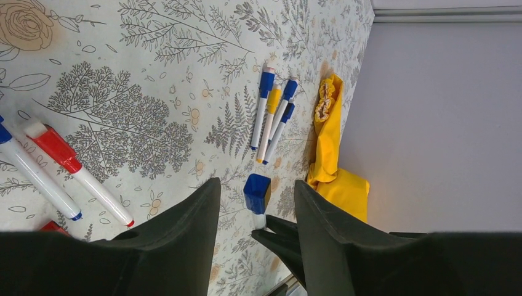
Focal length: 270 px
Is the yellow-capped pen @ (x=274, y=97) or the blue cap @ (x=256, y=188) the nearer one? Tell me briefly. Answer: The blue cap is nearer the lens.
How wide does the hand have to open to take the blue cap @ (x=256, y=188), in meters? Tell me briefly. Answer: Close to 0.011 m.
